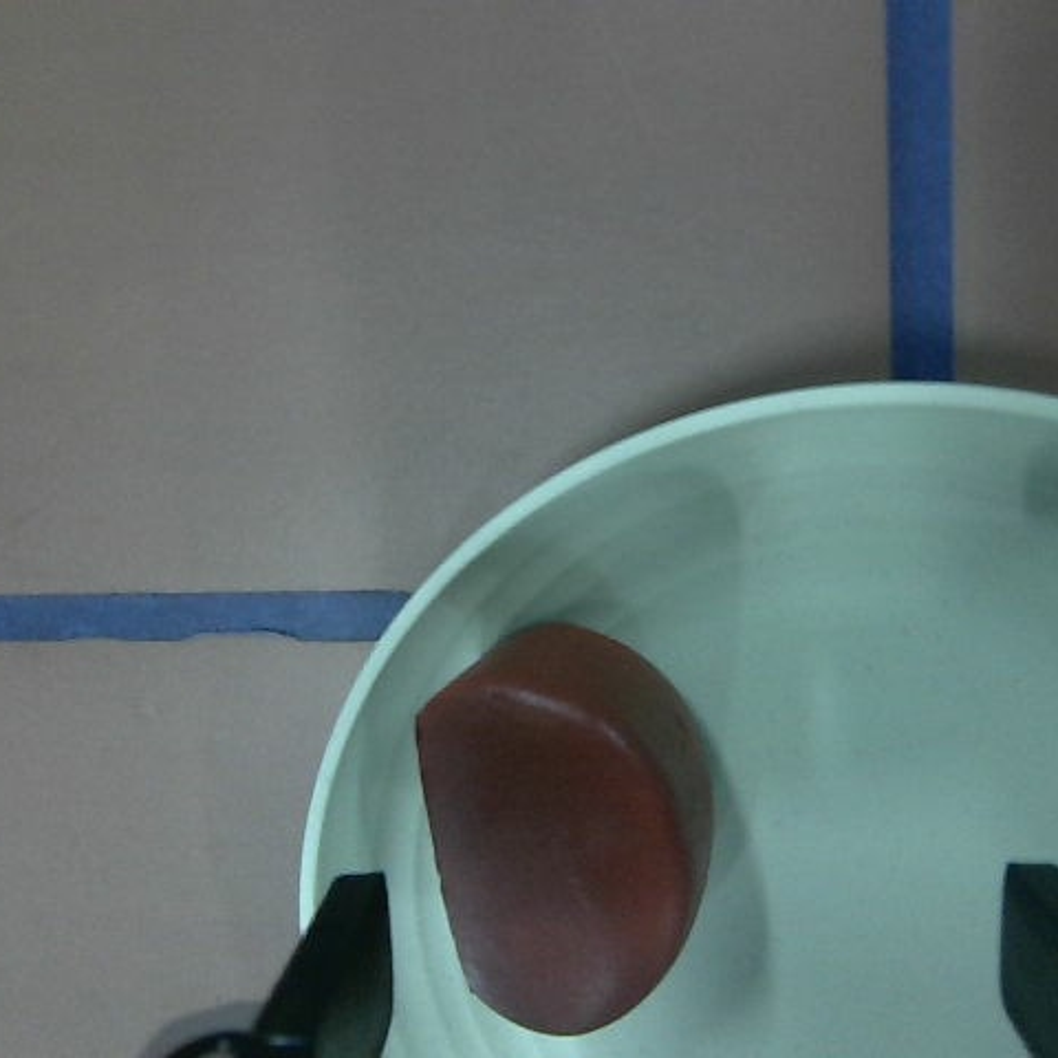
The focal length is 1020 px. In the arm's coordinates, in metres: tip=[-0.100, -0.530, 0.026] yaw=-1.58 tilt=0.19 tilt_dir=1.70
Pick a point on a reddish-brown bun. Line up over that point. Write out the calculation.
Reddish-brown bun: pixel (560, 849)
Going straight down, the gripper lands at: (689, 899)
Offset right in the picture ≈ -0.018 m
Offset up in the picture ≈ 0.011 m
Picture right, in the arm's axes = (cos(yaw), sin(yaw)) = (cos(-1.58), sin(-1.58)) = (-0.009, -1.000)
Picture up, in the arm's axes = (-sin(yaw), cos(yaw)) = (1.000, -0.009)
Move = offset right × picture right + offset up × picture up = -0.018 × (-0.009, -1.000) + 0.011 × (1.000, -0.009) = (0.011, 0.018) m
Goal = tip + move = (-0.100, -0.530) + (0.011, 0.018) = (-0.089, -0.512) m
Length of the move = √(0.011² + 0.018²) = 0.021 m
Already lined up (within 0.02 m)? 0.021 ≥ 0.02, so no
